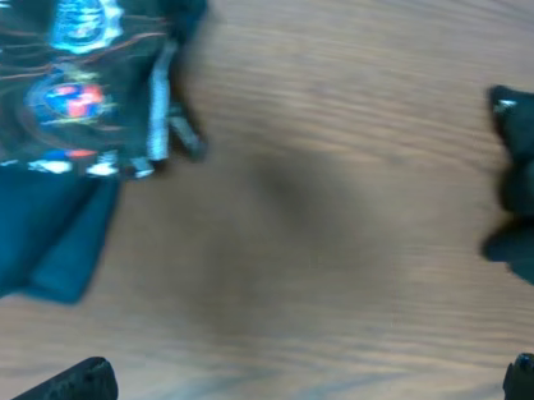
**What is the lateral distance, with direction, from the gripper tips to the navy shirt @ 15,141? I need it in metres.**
left 0.172m

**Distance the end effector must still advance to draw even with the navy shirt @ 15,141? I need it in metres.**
0.166m

